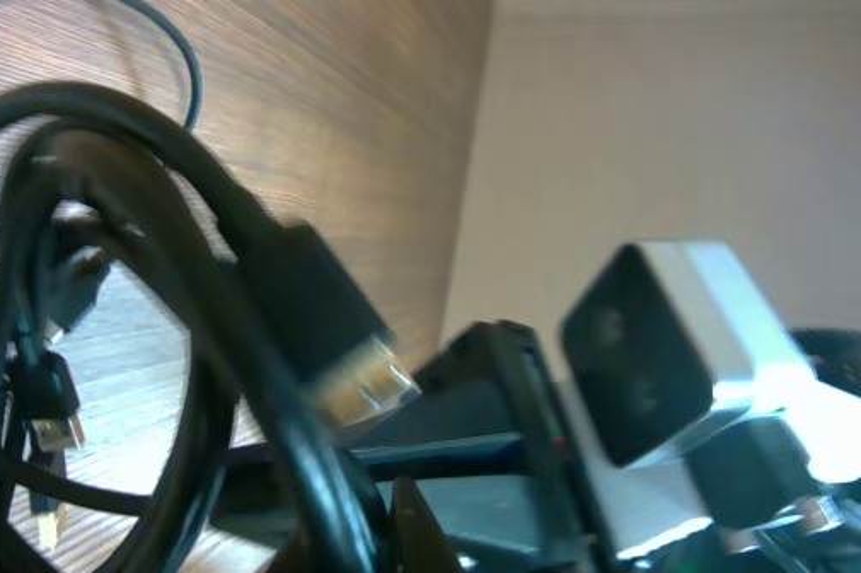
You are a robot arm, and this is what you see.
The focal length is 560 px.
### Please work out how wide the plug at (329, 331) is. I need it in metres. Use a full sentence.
Width-wise, the plug at (329, 331) comes in at 0.013 m.

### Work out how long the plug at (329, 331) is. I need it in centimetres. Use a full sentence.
The object referred to as the plug at (329, 331) is roughly 3.0 cm long.

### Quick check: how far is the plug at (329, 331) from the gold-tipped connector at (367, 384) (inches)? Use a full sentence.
A straight line from the plug at (329, 331) to the gold-tipped connector at (367, 384) would be 0.4 in long.

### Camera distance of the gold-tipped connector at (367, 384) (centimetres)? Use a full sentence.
From the lens, the gold-tipped connector at (367, 384) is about 7.7 cm away.

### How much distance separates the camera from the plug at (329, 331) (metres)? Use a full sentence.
The range from the camera to the plug at (329, 331) is 0.076 m.

